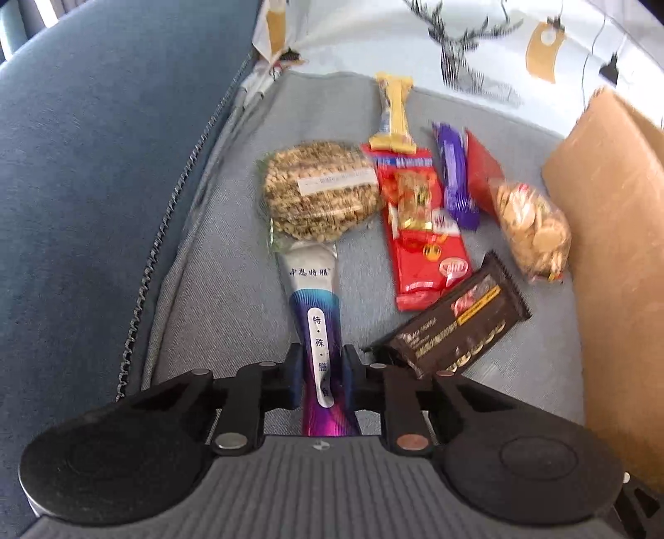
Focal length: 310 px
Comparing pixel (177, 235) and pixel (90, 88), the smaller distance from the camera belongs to pixel (90, 88).
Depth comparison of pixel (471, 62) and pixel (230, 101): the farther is pixel (471, 62).
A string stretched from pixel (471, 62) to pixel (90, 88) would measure 445 mm.
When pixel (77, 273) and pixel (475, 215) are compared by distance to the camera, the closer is pixel (77, 273).
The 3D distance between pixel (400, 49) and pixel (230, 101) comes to 244 mm.
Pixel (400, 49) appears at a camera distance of 319 mm.
